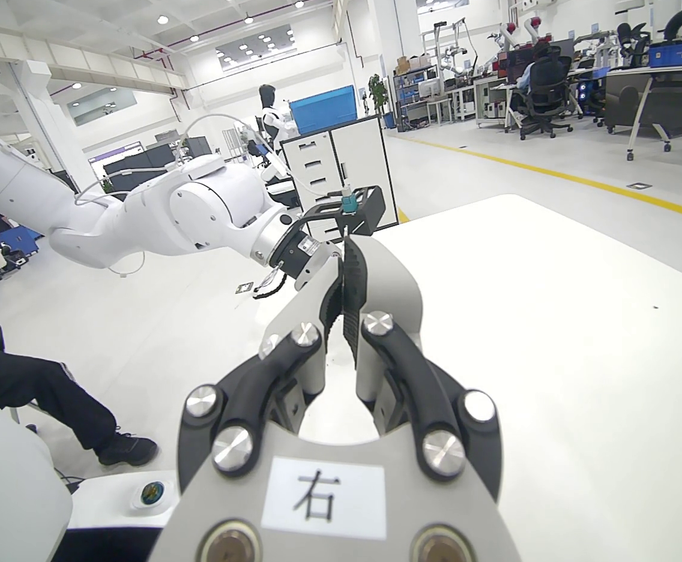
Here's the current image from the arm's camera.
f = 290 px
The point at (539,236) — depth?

18.3 inches

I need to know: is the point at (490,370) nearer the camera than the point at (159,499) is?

Yes

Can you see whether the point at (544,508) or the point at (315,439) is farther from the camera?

The point at (315,439)

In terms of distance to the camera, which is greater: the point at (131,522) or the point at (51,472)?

The point at (131,522)

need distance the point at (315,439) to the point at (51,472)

13.9 inches

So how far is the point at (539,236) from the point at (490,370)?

11.1 inches

